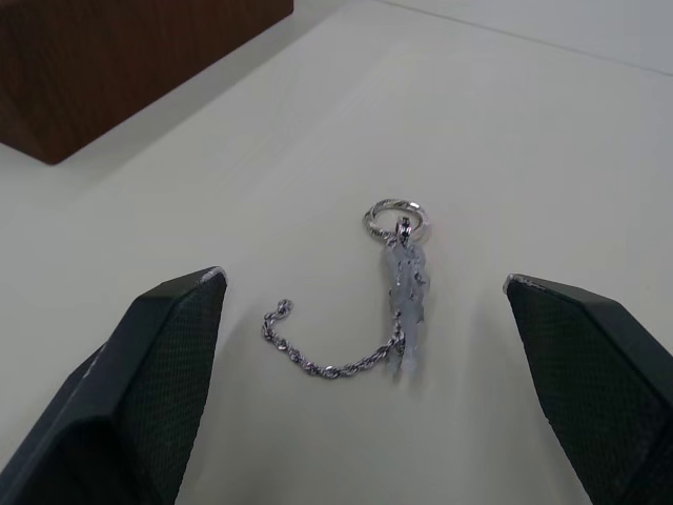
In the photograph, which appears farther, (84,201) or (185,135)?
(185,135)

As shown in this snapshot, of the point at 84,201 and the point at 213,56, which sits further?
the point at 213,56

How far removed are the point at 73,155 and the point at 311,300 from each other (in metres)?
0.113

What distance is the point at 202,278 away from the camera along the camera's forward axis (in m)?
0.090

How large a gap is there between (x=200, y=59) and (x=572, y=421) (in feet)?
0.661

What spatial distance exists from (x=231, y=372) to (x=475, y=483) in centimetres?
6.1

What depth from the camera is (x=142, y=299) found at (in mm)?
72

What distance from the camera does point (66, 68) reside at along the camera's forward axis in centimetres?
13.7

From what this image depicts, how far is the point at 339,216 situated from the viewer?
13.9cm

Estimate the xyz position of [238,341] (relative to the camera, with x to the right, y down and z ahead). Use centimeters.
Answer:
(-2.6, 2.4, 10.8)

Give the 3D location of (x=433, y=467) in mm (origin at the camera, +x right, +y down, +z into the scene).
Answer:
(21, 47, 89)

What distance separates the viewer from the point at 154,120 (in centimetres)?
17.1

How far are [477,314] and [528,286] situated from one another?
0.93 inches

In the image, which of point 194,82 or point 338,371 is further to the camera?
point 194,82

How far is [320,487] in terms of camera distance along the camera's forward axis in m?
0.086

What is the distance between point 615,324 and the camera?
0.068m

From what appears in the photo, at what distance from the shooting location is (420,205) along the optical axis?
0.142 meters
